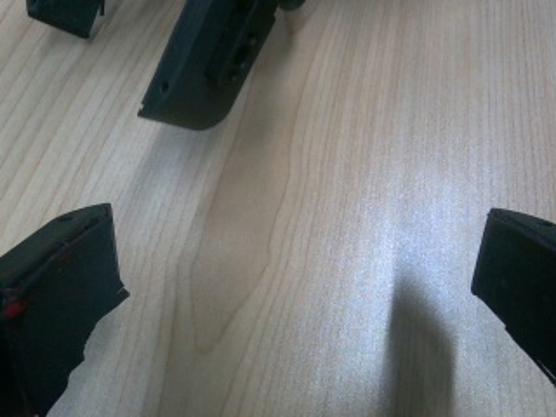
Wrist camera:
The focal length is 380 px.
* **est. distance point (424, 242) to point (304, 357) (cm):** 5.2
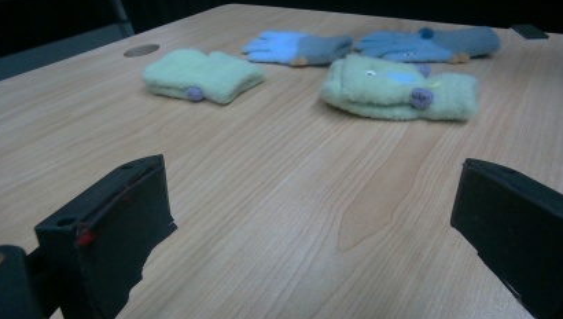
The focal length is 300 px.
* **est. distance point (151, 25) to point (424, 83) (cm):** 164.6
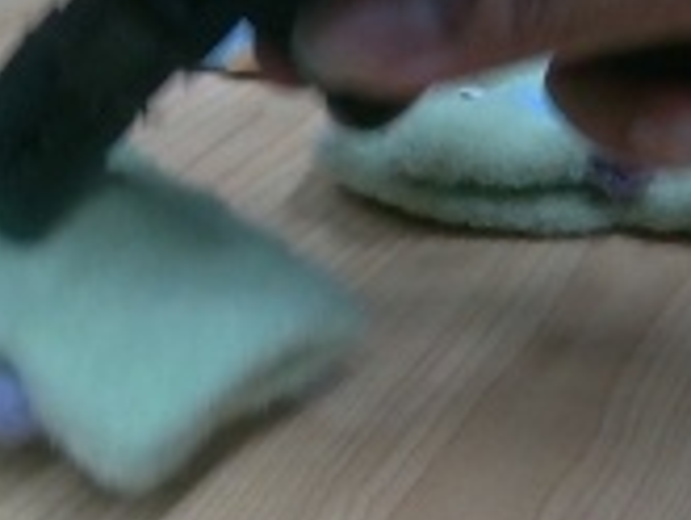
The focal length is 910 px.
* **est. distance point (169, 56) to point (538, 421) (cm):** 10.4
